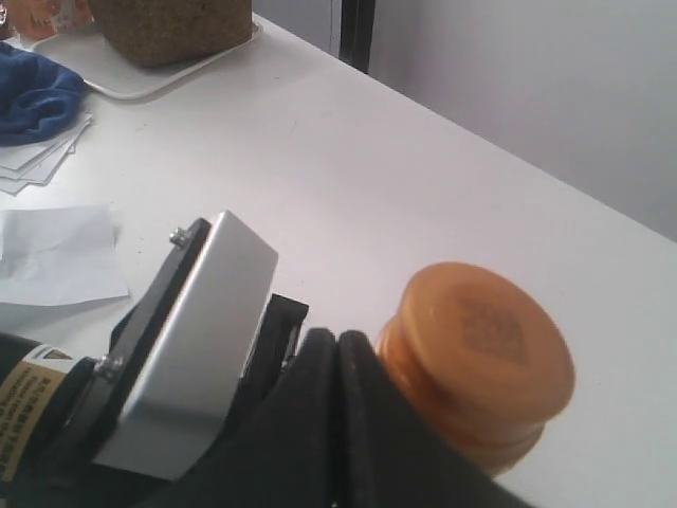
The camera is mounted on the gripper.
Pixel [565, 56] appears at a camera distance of 79 cm.
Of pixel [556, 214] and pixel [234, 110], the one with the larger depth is pixel [234, 110].
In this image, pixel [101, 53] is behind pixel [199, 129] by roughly 11 cm.
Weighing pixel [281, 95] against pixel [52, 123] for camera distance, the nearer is pixel [52, 123].
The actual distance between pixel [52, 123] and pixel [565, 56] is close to 70 cm.
